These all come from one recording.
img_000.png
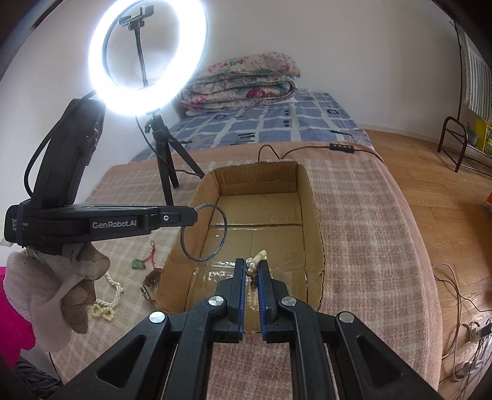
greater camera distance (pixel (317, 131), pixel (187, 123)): pixel (187, 123)
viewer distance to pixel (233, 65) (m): 0.803
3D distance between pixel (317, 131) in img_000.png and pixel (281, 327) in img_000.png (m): 0.653
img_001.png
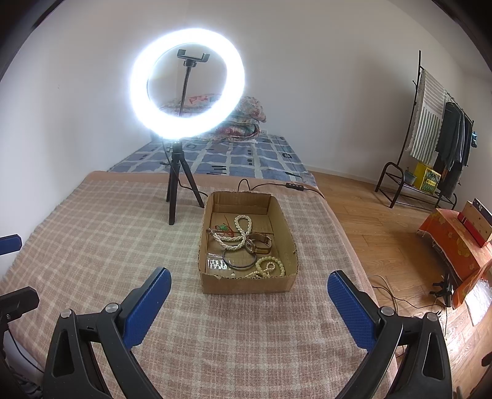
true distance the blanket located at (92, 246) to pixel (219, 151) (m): 0.838
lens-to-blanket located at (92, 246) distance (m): 0.342
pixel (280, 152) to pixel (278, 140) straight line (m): 0.351
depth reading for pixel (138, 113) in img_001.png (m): 0.340
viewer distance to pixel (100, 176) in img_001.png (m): 0.605
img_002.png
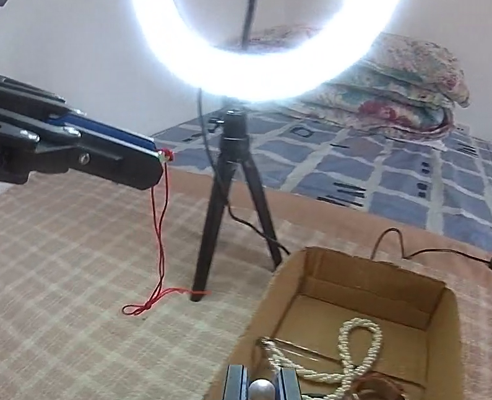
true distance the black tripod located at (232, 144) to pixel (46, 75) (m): 0.536
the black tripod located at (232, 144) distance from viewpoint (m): 0.385
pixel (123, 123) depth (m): 0.930
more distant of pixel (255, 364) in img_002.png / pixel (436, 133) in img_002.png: pixel (436, 133) in img_002.png
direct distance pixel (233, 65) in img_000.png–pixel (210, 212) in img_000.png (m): 0.945
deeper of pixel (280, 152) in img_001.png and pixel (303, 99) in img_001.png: pixel (303, 99) in img_001.png
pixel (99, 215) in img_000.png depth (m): 0.085
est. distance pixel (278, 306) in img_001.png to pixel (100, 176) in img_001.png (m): 0.796
